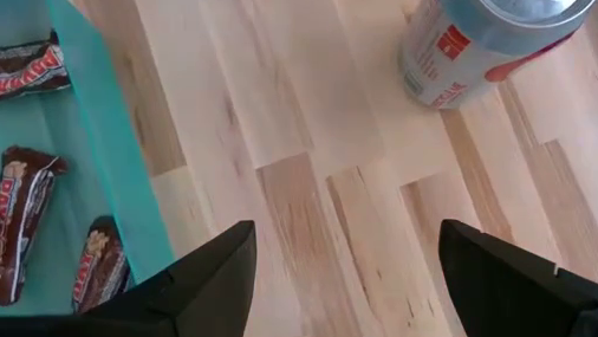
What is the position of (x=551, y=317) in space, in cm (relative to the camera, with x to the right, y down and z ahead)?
(4.2, 2.5, 6.1)

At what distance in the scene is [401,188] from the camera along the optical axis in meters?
0.261

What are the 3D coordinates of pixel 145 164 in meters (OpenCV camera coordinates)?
(-0.108, -0.003, 0.276)

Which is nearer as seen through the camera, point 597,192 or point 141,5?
point 597,192

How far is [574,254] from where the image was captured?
0.248 metres

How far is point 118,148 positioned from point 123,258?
0.071 metres

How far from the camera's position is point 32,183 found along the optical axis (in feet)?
0.825

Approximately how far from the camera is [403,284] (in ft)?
0.842

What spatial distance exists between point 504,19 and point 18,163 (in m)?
0.289

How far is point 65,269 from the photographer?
0.275m

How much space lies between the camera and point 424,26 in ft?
0.608

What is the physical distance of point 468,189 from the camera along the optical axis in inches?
10.11

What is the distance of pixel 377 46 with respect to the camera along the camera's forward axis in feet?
0.878

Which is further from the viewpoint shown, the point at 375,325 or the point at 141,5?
the point at 141,5

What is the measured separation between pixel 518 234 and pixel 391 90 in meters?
0.131

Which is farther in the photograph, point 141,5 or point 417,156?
point 141,5

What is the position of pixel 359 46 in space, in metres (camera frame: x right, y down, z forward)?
(0.043, -0.086, 0.269)

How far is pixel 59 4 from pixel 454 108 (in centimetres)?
25.2

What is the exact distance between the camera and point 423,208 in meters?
0.259

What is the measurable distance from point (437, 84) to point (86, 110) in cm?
19.7

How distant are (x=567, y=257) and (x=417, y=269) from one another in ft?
0.334
